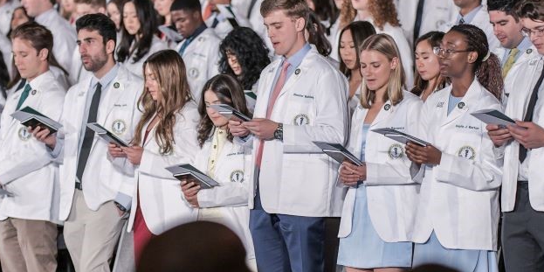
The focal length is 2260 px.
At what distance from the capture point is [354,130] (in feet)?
37.7

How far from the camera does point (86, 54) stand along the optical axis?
1281 centimetres

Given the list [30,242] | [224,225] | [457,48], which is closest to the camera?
[224,225]

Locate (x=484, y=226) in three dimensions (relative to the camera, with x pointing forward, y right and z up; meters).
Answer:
(10.40, 0.98, -0.41)

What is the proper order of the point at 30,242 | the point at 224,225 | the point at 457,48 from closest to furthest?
the point at 224,225 → the point at 457,48 → the point at 30,242

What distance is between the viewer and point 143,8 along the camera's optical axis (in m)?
15.4

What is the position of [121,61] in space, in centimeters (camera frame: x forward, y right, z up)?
(1565, -104, 51)

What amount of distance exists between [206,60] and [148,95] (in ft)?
7.82

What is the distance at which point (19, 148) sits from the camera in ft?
42.0

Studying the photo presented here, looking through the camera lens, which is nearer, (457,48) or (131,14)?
(457,48)

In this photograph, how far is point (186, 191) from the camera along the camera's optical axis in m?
11.7

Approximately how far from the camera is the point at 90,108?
12664 millimetres

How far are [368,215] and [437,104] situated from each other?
0.64 meters

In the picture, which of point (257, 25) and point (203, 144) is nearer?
point (203, 144)

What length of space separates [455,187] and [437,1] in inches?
243

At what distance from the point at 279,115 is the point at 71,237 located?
1647mm

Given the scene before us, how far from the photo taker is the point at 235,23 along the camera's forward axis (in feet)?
53.0

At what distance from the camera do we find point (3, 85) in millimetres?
14833

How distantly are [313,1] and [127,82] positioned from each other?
12.7 ft

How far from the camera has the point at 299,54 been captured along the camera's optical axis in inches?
454

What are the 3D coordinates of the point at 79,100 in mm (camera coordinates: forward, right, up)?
(12750, -1088, 202)

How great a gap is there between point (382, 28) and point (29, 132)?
268 centimetres
